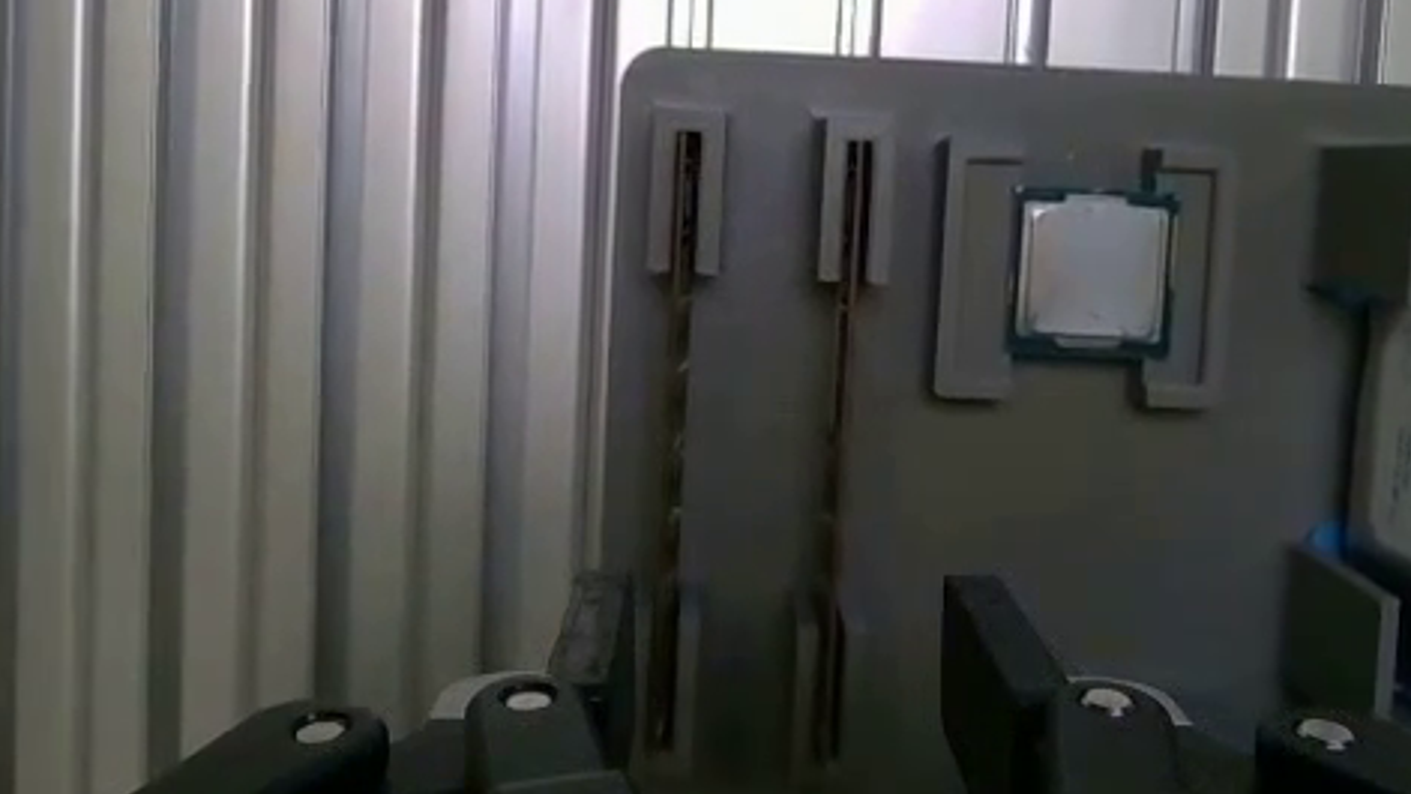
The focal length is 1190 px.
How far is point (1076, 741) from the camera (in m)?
0.10
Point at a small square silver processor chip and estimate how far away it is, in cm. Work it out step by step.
Position in the image: (1094, 250)
Edge pixels: (1089, 350), (1097, 192)
Size in the image = √((1097 − 1089)² + (350 − 192)²) = 158 px
Actual size ≈ 3.5 cm
Depth = focal length × actual size / size in the image = 1190 × 3.5 / 158 = 26.4 cm
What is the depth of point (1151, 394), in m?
0.26
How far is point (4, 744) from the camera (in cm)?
28.2
